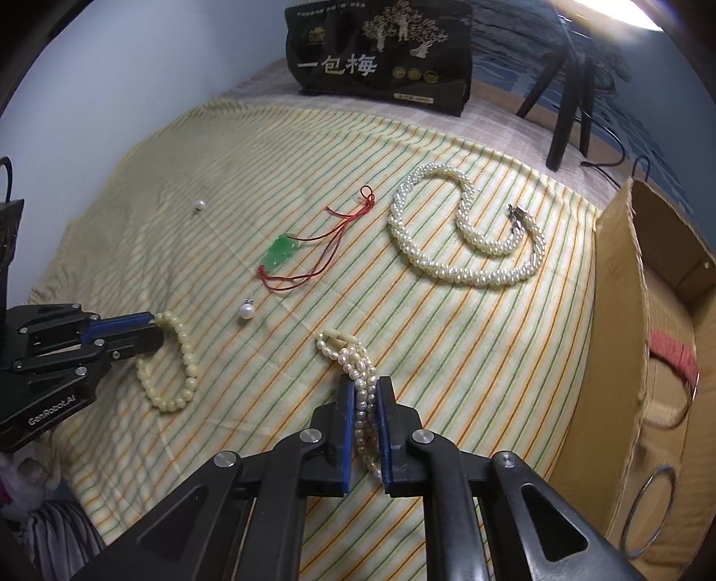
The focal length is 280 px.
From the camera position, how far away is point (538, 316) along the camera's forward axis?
137mm

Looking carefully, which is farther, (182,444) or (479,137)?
(479,137)

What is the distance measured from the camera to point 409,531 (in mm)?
98

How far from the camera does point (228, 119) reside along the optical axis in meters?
0.270

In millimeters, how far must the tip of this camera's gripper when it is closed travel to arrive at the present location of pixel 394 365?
19

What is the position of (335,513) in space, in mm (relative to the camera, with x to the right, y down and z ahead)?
(-12, 97, 105)

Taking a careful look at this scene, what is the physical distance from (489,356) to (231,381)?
13.9 centimetres

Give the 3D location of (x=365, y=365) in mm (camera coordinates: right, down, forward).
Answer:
(3, 27, 130)

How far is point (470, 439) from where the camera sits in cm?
11.5

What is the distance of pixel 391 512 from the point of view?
10.3 centimetres

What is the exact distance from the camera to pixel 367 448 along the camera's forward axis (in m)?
0.115

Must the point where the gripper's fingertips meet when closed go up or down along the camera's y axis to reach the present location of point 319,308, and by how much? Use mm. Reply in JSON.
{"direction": "up", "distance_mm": 37}

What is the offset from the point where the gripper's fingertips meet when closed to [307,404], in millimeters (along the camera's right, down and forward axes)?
(-27, 9, -1)

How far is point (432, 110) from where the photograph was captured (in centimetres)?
25.4

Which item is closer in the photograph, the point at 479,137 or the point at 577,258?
the point at 577,258

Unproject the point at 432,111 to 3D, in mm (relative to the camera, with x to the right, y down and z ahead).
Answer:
(84, -231, 251)

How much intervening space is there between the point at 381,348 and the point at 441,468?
0.079 m

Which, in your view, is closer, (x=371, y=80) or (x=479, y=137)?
(x=479, y=137)

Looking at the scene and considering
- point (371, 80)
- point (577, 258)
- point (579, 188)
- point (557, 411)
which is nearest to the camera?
point (557, 411)

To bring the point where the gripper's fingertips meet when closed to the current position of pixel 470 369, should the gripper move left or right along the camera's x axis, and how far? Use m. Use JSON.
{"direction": "right", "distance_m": 0.054}

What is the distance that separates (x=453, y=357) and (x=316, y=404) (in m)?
0.073

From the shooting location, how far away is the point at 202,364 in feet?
0.464

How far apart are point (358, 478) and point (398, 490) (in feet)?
0.187

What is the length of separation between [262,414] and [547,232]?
0.222m

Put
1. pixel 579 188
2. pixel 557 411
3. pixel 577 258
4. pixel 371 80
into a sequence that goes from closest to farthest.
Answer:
1. pixel 557 411
2. pixel 577 258
3. pixel 579 188
4. pixel 371 80

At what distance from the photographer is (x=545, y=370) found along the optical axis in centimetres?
12.4

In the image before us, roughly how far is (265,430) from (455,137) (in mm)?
273
